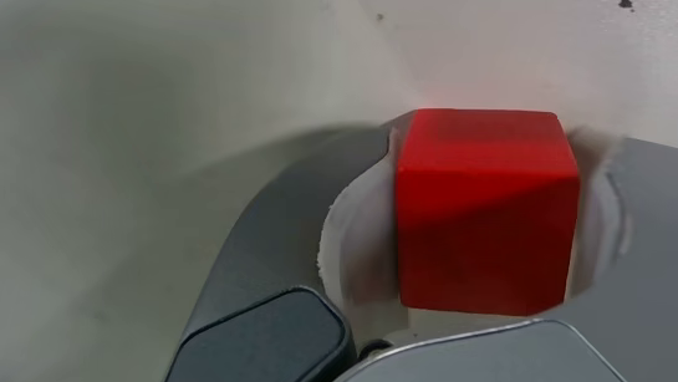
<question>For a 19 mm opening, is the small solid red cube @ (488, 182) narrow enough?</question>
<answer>nope</answer>
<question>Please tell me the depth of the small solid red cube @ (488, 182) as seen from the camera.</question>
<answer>10.3 cm</answer>
